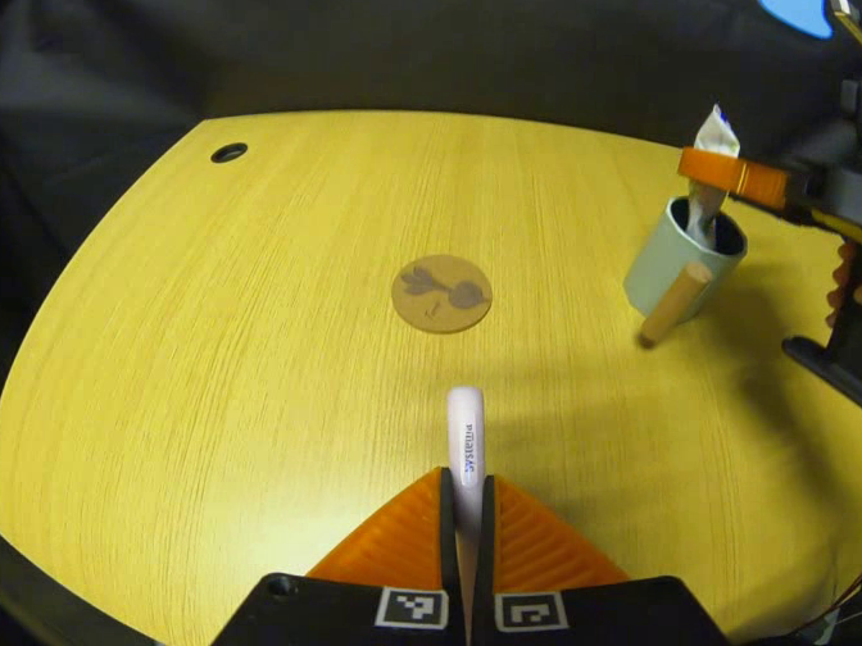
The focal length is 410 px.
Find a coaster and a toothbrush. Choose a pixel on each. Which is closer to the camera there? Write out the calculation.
Coaster: pixel (441, 294), depth: about 32.3 cm
Toothbrush: pixel (464, 444), depth: about 14.2 cm
Depths: 14.2 < 32.3
Closer: toothbrush
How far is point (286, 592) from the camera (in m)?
0.063
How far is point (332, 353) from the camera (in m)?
0.285
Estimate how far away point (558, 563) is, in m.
0.087
